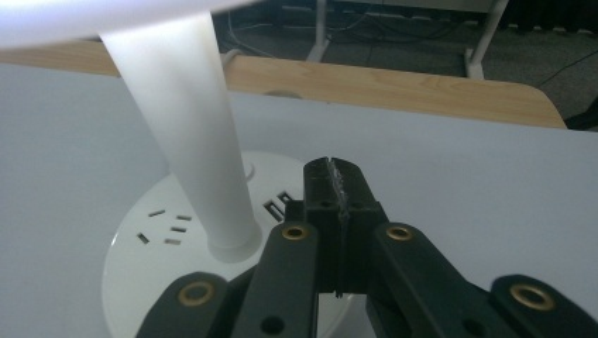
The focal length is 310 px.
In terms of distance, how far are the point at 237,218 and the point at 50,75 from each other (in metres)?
0.30

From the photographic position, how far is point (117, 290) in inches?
4.92

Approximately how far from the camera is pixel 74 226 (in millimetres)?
181

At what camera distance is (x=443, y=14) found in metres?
1.94

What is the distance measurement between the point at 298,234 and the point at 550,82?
2055 mm

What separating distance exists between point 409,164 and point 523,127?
108mm

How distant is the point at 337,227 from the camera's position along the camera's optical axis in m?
0.08

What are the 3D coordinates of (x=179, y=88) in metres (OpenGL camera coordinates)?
(-0.027, 0.018, -0.070)

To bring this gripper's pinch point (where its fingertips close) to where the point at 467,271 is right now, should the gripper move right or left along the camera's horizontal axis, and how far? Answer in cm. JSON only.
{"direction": "right", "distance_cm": 8.2}

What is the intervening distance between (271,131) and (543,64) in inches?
82.59

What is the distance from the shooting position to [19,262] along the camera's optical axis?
0.543 feet

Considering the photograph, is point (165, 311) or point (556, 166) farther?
point (556, 166)

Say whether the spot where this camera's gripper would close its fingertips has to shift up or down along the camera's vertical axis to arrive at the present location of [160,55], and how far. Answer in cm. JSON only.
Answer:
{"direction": "up", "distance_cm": 3.0}

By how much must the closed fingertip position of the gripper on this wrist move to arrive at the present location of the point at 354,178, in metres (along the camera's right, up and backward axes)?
(0.009, 0.004, 0.017)

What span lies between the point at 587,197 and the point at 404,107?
152mm

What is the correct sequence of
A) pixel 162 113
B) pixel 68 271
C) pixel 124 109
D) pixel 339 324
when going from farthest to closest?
pixel 124 109
pixel 68 271
pixel 339 324
pixel 162 113

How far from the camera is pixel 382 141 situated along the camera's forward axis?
0.23m

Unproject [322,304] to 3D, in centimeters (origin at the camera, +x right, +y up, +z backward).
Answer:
(0.9, -5.3, -12.0)

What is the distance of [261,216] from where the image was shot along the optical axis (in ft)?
0.48

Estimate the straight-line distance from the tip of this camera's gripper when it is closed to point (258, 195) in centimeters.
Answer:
5.3

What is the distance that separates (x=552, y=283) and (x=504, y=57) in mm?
2046

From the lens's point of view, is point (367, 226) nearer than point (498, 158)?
Yes

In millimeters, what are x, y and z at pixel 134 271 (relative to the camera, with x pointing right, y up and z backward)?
(-70, -44, -130)

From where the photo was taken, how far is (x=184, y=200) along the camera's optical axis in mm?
155

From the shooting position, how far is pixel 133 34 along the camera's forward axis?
0.06 m

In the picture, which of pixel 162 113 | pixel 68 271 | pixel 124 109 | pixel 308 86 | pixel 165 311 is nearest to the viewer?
pixel 165 311

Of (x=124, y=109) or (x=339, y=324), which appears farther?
(x=124, y=109)
